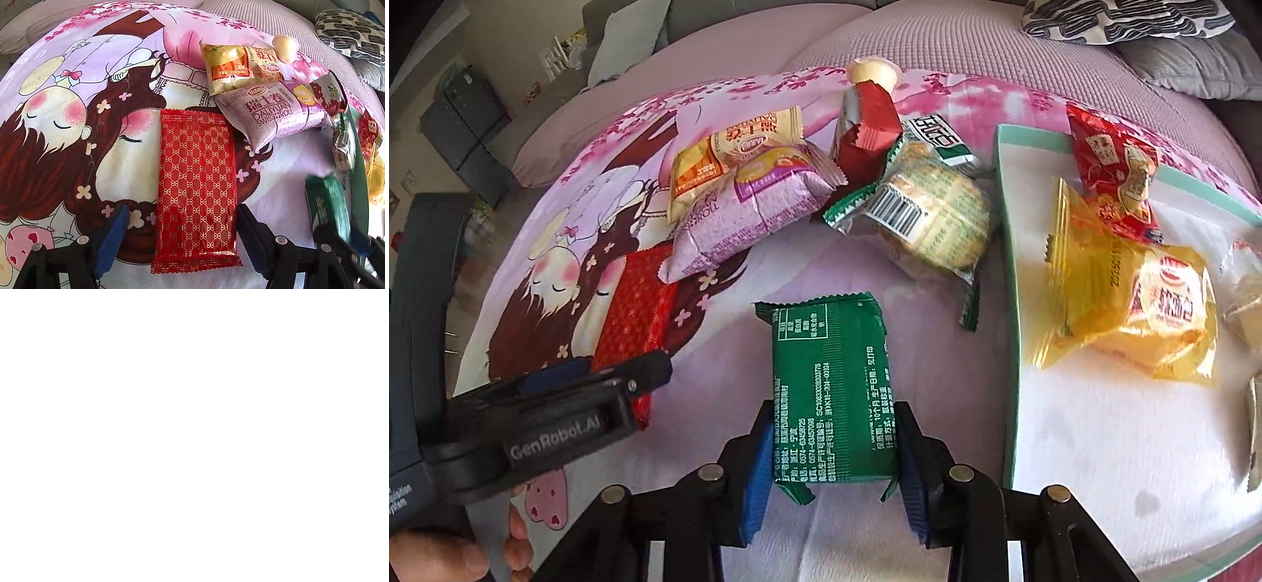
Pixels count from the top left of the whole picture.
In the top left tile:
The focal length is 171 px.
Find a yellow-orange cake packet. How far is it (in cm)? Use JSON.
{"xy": [239, 67], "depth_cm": 13.4}
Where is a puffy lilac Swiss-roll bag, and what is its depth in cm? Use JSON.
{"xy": [278, 112], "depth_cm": 10.9}
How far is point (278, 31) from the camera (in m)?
0.25
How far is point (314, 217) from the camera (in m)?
0.11
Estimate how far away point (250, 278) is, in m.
0.10
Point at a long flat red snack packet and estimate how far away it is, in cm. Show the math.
Location: (197, 190)
Edges: (158, 191), (236, 187)
Size in pixels = sqrt((236 - 158)^2 + (191 - 187)^2) = 78 px
Actual size: about 5.6 cm
Depth = focal length * actual size / size in pixels = 171 * 5.6 / 78 = 12.3 cm
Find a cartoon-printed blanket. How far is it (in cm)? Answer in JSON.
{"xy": [51, 137], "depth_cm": 12.0}
